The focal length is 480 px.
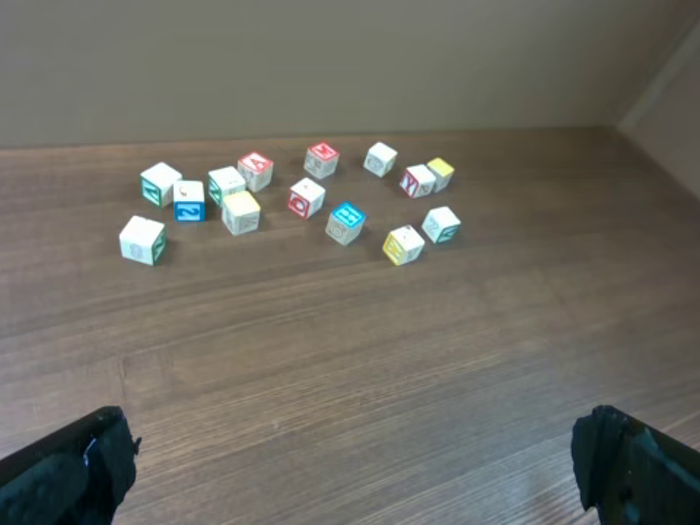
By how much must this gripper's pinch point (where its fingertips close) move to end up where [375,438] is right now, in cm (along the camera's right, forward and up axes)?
(2.0, 30.2, -11.4)

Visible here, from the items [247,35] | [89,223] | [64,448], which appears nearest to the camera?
[64,448]

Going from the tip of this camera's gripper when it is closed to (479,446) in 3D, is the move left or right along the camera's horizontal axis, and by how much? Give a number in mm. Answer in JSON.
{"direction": "right", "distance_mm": 113}

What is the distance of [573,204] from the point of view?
717 mm

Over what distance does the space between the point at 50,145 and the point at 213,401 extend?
359mm

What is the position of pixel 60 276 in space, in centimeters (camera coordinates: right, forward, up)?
(-25.8, 42.6, -1.2)

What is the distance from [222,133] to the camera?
608 millimetres

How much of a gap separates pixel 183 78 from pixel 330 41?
0.178m

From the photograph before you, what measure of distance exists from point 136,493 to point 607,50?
0.896m

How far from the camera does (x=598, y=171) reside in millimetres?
808

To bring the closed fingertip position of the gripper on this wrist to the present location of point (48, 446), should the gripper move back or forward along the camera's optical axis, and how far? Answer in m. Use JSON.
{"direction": "back", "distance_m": 0.021}

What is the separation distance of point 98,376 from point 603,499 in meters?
0.381

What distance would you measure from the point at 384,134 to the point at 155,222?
1.267 feet

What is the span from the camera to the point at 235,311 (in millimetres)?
446

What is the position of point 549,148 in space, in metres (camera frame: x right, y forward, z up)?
(0.349, 0.819, 0.201)

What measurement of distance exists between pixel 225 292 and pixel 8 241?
201 mm

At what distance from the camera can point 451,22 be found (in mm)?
615

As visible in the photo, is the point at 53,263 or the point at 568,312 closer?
the point at 53,263

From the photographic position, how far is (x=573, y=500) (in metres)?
0.402

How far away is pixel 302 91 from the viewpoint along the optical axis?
606mm

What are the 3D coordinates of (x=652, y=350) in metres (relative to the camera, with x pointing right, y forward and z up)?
(0.361, 0.551, -0.105)

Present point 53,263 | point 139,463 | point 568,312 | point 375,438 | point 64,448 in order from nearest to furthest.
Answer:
point 64,448 → point 139,463 → point 375,438 → point 53,263 → point 568,312

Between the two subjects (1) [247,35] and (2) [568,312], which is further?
(2) [568,312]

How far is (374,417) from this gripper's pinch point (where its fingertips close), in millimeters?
330

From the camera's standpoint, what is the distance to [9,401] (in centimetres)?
34.8

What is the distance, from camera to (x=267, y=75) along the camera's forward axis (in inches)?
22.49

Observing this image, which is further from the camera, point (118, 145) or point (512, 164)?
point (512, 164)
